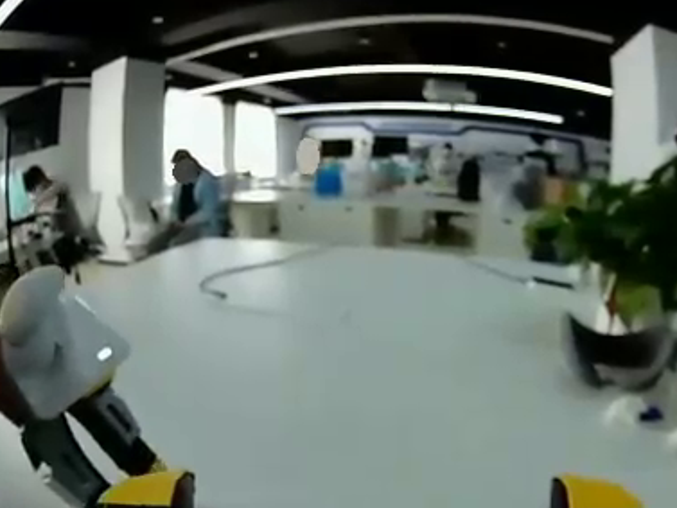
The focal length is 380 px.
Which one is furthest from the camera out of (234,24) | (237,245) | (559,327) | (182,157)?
(234,24)

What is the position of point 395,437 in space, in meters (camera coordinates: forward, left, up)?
(0.339, -0.055, -0.180)

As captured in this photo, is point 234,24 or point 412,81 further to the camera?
point 412,81

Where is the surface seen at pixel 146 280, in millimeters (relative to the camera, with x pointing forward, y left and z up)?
(876, 489, -57)

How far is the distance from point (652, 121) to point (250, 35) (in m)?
4.069

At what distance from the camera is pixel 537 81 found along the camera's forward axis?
185.26 inches

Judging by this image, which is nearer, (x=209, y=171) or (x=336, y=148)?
(x=209, y=171)

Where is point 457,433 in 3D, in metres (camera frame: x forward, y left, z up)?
(0.338, -0.119, -0.180)

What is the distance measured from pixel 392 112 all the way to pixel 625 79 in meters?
3.472

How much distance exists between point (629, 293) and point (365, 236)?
2.502 m

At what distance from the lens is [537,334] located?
1.832ft

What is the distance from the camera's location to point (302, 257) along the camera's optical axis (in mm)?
1071

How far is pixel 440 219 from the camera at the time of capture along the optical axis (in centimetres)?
496.7

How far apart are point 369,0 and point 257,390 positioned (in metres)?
3.713

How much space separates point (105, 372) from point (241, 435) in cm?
20.8

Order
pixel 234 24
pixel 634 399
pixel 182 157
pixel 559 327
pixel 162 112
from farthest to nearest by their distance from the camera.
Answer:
pixel 162 112 → pixel 234 24 → pixel 182 157 → pixel 559 327 → pixel 634 399

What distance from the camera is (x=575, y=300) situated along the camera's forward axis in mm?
720

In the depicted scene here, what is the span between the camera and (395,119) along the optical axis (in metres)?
5.415

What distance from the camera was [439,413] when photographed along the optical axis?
372 millimetres

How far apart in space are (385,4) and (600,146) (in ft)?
13.042

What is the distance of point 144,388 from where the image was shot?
414 mm

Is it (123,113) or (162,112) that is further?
(162,112)

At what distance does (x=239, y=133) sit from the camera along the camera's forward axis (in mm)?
5520
